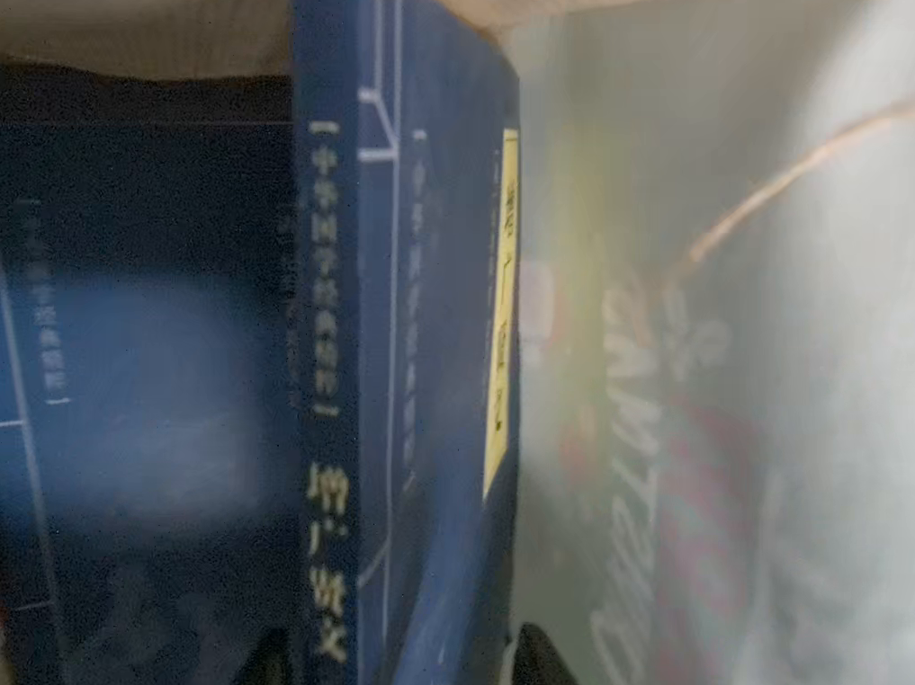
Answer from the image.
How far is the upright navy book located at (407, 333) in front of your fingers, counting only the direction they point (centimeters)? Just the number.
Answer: 0.6
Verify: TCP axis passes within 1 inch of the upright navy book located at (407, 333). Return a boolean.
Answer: false
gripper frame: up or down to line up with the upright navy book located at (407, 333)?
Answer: up
